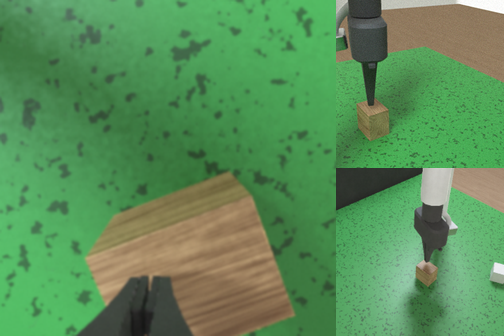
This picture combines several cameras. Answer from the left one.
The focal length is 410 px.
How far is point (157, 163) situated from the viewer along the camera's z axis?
0.174 meters

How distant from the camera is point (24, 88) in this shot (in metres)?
0.172

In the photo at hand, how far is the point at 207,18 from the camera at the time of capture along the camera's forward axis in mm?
166

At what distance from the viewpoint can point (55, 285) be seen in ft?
0.596

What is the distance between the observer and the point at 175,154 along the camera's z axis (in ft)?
0.569

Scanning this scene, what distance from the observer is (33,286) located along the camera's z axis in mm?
182

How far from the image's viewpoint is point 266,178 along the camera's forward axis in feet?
0.569

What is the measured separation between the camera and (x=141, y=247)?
4.76 inches
